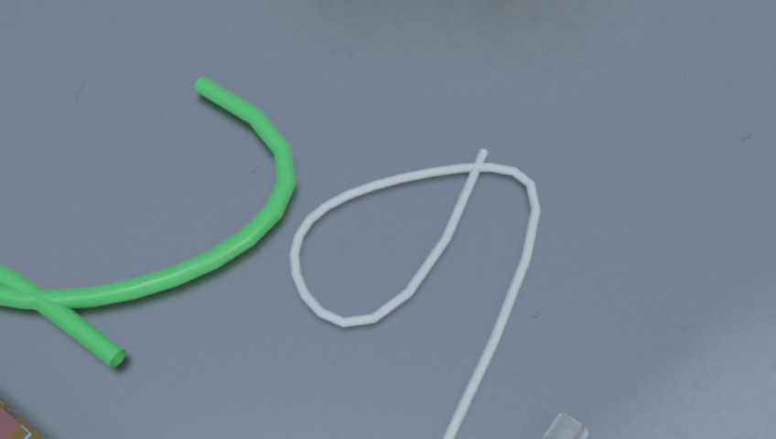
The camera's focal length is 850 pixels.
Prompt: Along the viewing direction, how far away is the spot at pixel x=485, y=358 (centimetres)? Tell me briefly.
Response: The spot at pixel x=485, y=358 is at a depth of 27.5 cm.

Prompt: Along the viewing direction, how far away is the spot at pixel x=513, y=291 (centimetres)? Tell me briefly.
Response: The spot at pixel x=513, y=291 is at a depth of 28.7 cm.

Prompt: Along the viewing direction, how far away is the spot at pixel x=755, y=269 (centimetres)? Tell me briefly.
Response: The spot at pixel x=755, y=269 is at a depth of 29.3 cm.

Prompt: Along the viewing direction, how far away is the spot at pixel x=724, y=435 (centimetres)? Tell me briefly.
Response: The spot at pixel x=724, y=435 is at a depth of 26.5 cm.

